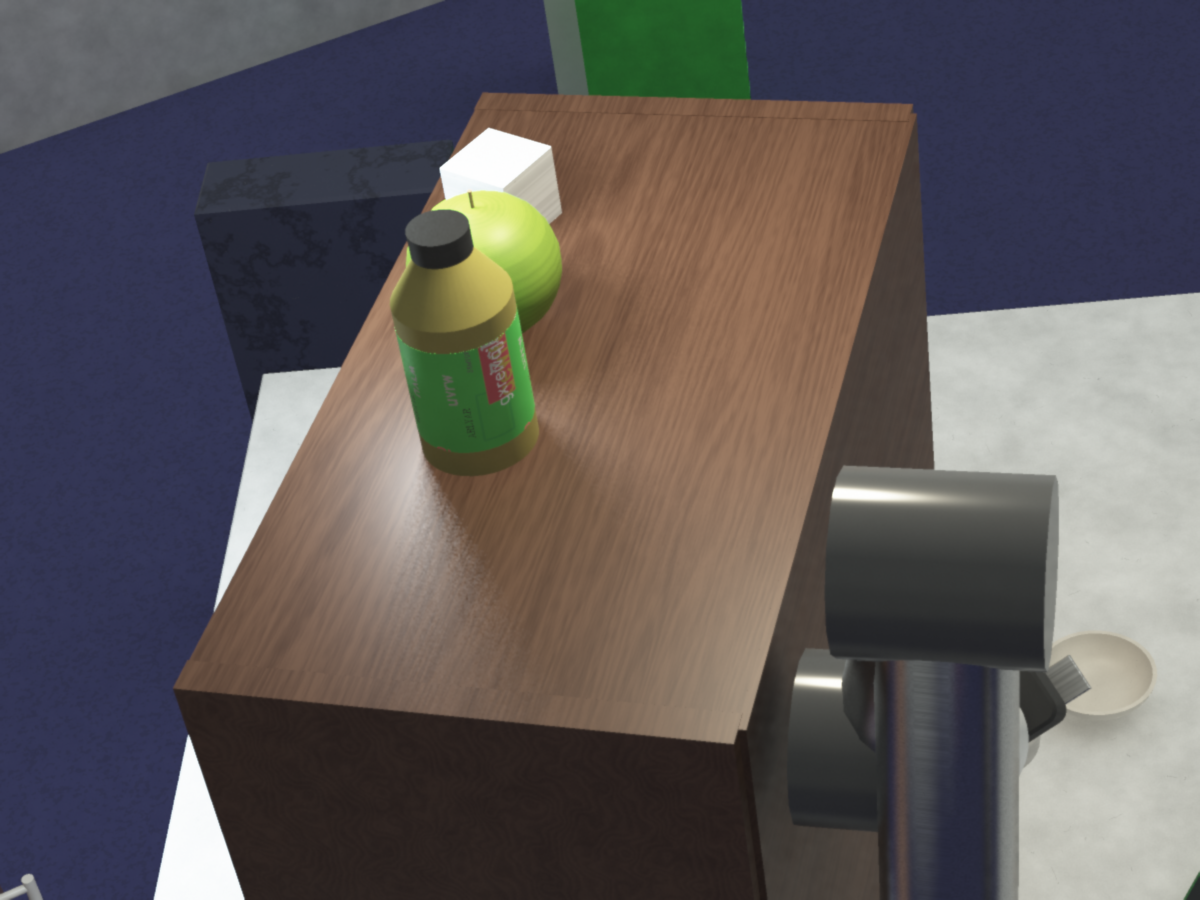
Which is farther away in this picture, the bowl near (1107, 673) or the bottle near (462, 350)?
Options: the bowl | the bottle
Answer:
the bowl
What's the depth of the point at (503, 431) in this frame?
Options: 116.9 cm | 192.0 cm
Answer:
116.9 cm
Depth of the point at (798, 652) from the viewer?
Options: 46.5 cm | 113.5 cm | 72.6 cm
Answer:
113.5 cm
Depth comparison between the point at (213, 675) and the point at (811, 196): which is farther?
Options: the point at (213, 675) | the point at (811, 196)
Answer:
the point at (811, 196)
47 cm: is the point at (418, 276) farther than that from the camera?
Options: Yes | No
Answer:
Yes
